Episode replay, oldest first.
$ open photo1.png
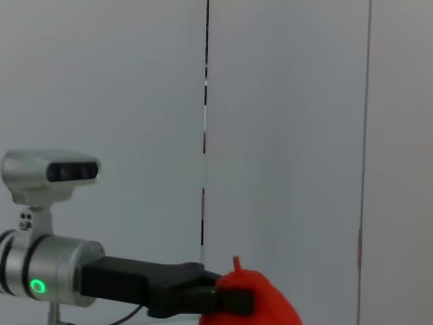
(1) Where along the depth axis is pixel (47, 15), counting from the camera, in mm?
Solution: 903 mm.
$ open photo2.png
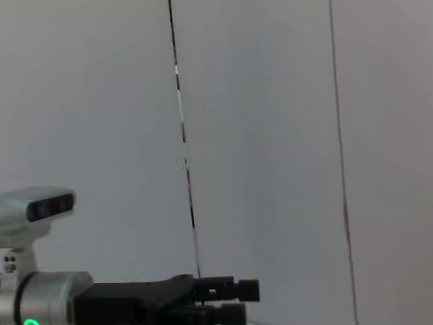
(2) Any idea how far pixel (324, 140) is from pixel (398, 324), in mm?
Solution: 243 mm.
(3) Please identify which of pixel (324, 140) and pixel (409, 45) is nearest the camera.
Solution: Pixel (409, 45).
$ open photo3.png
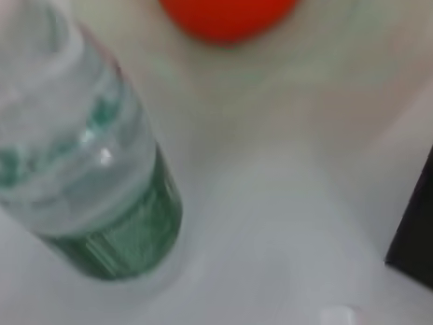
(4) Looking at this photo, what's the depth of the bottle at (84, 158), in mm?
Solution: 174 mm.
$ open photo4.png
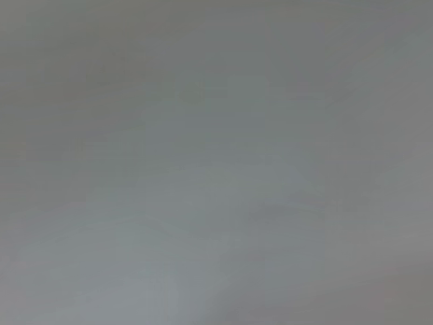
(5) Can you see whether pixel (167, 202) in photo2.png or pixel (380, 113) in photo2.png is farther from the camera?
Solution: Pixel (167, 202) in photo2.png.
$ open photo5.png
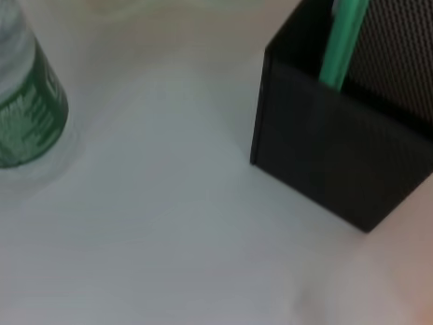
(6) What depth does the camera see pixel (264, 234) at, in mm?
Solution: 283 mm.
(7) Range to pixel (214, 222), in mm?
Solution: 285 mm.
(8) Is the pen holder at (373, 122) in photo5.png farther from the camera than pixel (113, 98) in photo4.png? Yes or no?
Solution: No.
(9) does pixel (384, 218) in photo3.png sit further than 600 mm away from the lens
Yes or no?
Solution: No.
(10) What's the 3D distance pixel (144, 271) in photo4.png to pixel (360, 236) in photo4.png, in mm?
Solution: 85 mm.
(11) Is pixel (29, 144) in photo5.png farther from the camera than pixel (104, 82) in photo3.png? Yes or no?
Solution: Yes.
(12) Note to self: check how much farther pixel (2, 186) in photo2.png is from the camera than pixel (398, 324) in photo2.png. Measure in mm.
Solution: 231 mm.
